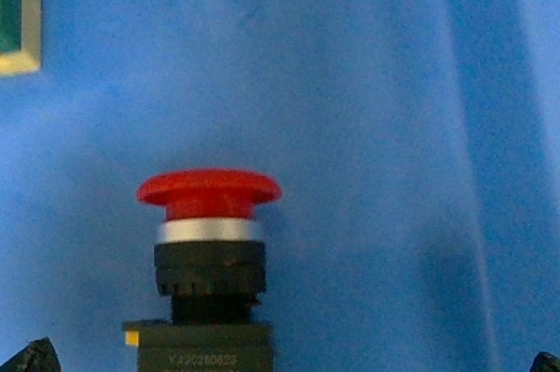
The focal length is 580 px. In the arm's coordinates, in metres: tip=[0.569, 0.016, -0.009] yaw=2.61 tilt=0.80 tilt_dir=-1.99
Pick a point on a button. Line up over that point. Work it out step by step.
Button: pixel (205, 348)
Where the gripper would land: (281, 356)
Offset right in the image: about -0.017 m
Offset up in the image: about 0.002 m
Image right, in the arm's axes = (cos(yaw), sin(yaw)) = (cos(2.61), sin(2.61)) = (-0.862, 0.507)
Image up, in the arm's axes = (-sin(yaw), cos(yaw)) = (-0.507, -0.862)
Move = offset right * image right + offset up * image up = -0.017 * (-0.862, 0.507) + 0.002 * (-0.507, -0.862) = (0.014, -0.010) m
Target = tip + move = (0.569, 0.016) + (0.014, -0.010) = (0.583, 0.006) m
Distance to move = sqrt(0.014^2 + (-0.010)^2) = 0.017 m
Already lined up (within 0.02 m)? 0.017 < 0.02, so yes
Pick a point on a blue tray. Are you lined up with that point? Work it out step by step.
Blue tray: pixel (419, 231)
Where the gripper would land: (281, 356)
Offset right in the image: about 0.040 m
Offset up in the image: about 0.037 m
Image right, in the arm's axes = (cos(yaw), sin(yaw)) = (cos(2.61), sin(2.61)) = (-0.862, 0.507)
Image up, in the arm's axes = (-sin(yaw), cos(yaw)) = (-0.507, -0.862)
Move = offset right * image right + offset up * image up = 0.040 * (-0.862, 0.507) + 0.037 * (-0.507, -0.862) = (-0.053, -0.012) m
Target = tip + move = (0.569, 0.016) + (-0.053, -0.012) = (0.516, 0.004) m
Distance to move = sqrt((-0.053)^2 + (-0.012)^2) = 0.054 m
Lined up (within 0.02 m)? 0.054 >= 0.02, so no
